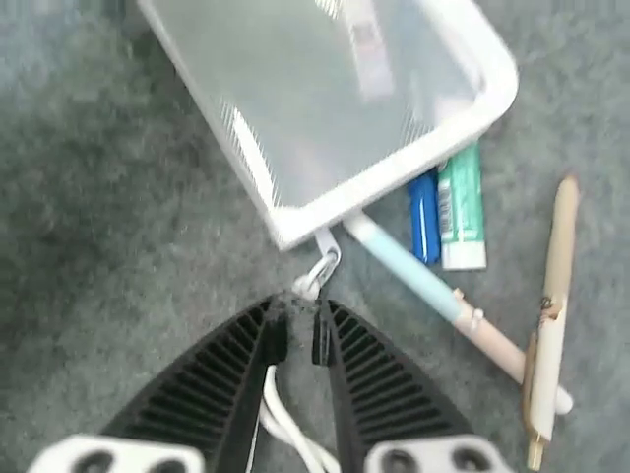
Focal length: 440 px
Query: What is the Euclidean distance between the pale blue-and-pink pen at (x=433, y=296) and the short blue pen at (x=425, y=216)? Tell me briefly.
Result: Roughly 0.037m.
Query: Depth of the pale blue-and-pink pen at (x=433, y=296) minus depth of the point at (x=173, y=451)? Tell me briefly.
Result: The pale blue-and-pink pen at (x=433, y=296) is 0.129m farther back.
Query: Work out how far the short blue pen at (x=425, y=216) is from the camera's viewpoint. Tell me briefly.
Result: Looks like 0.208m.
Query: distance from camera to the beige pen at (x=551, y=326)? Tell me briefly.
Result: About 0.202m.
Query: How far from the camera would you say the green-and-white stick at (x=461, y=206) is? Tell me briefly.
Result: Around 0.203m.
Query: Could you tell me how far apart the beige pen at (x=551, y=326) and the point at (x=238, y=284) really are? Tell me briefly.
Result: approx 0.144m
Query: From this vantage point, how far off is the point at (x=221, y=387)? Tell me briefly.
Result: Approximately 0.097m.
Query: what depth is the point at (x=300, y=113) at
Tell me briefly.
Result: 0.211m, roughly.
